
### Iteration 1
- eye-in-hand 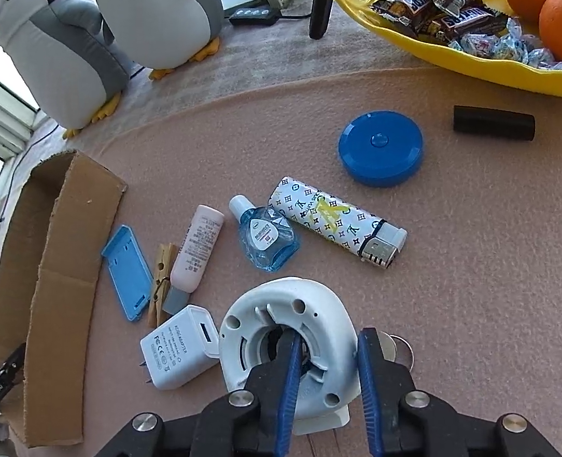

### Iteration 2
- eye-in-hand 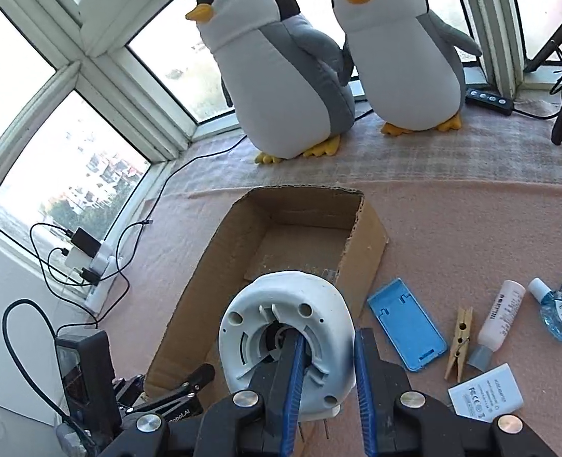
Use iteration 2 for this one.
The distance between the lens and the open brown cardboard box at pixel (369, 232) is 260 mm.
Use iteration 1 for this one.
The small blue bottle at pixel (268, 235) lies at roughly 175 mm from the camera.
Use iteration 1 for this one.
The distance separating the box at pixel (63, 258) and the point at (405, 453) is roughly 262 mm.
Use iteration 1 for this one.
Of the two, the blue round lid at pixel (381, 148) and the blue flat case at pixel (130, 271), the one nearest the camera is the blue round lid.
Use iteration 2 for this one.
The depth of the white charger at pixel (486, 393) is 157 mm.
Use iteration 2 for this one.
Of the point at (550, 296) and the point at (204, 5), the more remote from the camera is the point at (204, 5).
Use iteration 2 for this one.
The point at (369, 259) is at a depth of 265 mm.
